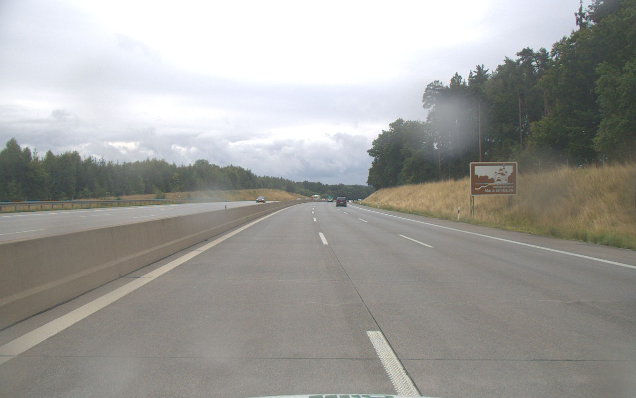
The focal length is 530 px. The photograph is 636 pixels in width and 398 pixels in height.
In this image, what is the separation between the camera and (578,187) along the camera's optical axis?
34.0 meters

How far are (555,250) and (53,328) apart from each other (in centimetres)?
1498

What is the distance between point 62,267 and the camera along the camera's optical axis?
25.1 feet

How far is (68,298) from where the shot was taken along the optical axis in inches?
299

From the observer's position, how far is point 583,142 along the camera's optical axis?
2214 inches

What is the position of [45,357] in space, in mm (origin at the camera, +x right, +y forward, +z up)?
(-2619, 5037, -1445)

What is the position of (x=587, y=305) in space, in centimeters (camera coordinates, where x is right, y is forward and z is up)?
(396, 802, -157)

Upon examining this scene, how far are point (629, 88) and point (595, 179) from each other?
12.2 metres

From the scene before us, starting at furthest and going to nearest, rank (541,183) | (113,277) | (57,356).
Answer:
(541,183), (113,277), (57,356)

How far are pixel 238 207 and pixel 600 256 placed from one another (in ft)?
62.3

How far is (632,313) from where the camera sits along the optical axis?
7.49 metres

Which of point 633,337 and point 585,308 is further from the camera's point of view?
point 585,308

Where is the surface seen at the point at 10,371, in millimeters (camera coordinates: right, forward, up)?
(-2687, 4598, -1441)

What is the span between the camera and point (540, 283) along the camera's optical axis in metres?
10.0

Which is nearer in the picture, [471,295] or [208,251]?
[471,295]

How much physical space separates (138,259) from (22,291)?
4575 mm

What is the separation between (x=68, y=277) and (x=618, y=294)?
28.7 feet

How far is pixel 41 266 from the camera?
7090 millimetres

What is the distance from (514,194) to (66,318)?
38579 millimetres

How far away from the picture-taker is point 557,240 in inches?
828

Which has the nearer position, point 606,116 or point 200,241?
point 200,241

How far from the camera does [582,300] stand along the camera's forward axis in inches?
330

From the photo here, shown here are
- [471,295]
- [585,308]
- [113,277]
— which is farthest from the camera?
[113,277]
